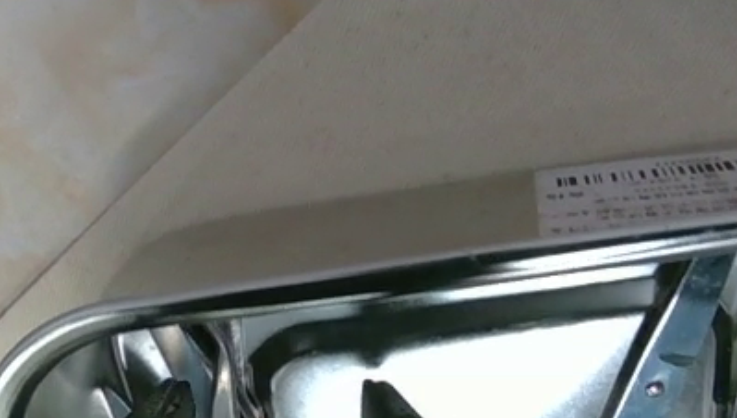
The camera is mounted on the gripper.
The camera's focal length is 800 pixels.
[request] Estimate the real-world distance between the tray located at (346, 233) and the point at (126, 52). Use meters. Reply in plain English.
[reply] Roughly 0.049 meters.
[request] In this picture, how far from the camera is the tray located at (346, 233), in meters? Reply in plain English.
[reply] Close to 0.139 meters.
[request] Determine the distance from the point at (228, 172) to the point at (556, 132). Use meters. Reply in plain English.
[reply] 0.058 meters or so.
[request] Does the point at (556, 132) lie beyond 0.094 meters of the camera? (yes/no)
[reply] yes
